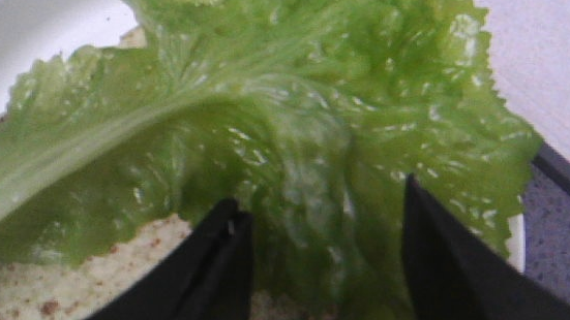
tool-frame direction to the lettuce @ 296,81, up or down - Up
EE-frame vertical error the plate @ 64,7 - Up by 3.8 cm
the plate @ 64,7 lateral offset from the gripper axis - Left by 8.7 cm
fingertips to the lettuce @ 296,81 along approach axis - 2.9 cm
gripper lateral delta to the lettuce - Left by 0.8 cm
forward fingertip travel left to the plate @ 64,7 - 7.1 cm
